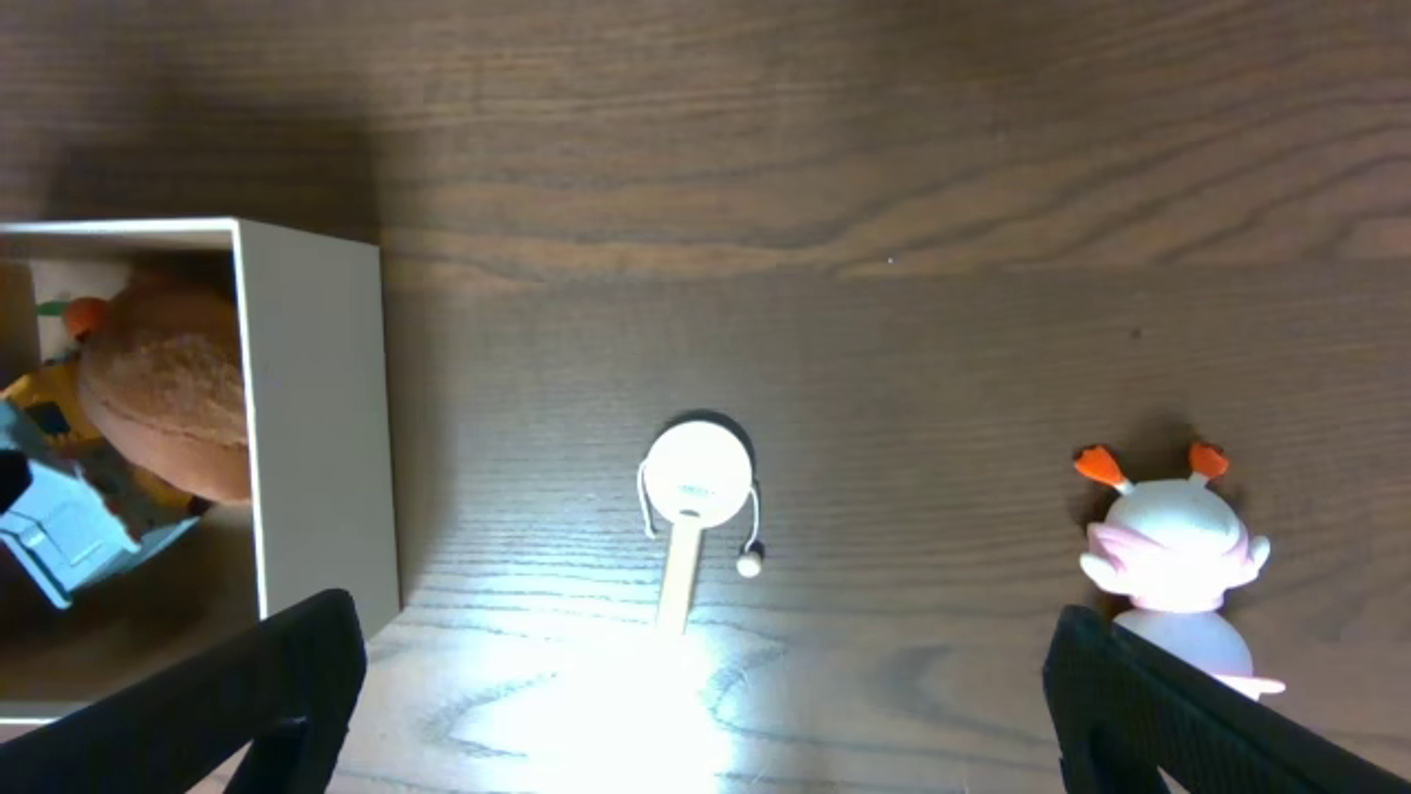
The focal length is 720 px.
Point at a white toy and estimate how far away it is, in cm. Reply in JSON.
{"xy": [1173, 550], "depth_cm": 29.5}
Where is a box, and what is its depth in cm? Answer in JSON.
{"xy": [305, 541], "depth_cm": 27.7}
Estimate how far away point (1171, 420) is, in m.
0.328
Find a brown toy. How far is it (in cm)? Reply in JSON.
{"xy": [159, 362], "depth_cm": 27.1}
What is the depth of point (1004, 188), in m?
0.324
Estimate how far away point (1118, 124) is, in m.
0.318
